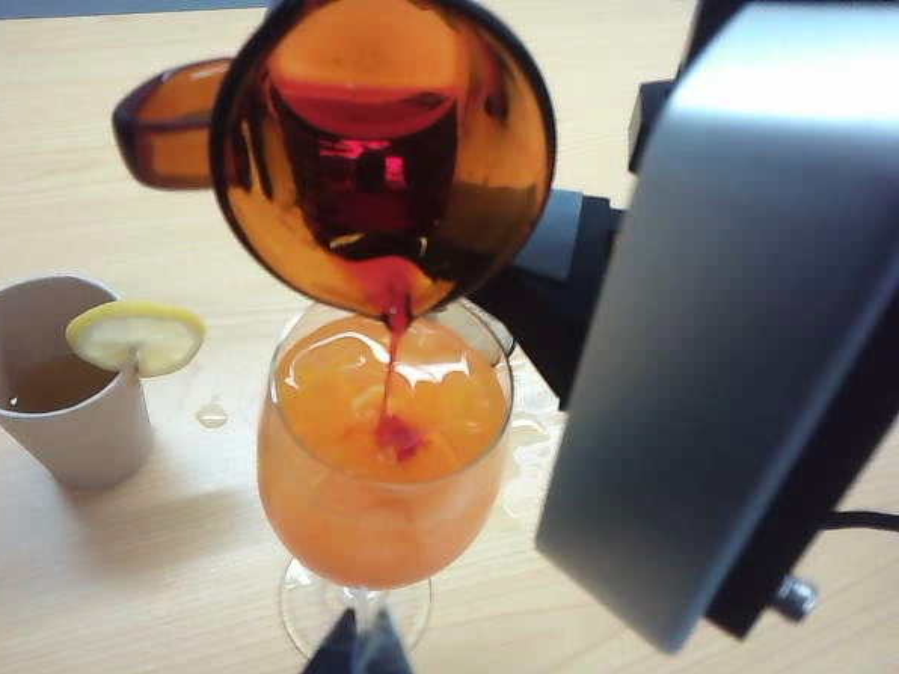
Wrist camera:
The lateral move that lines the hand up with the lemon slice is 4.5 inches to the left.
The approach depth from the fingertips to the orange juice is about 3.4 inches.
Along the tool axis, the lemon slice sits beyond the tool tip by 7.6 inches.
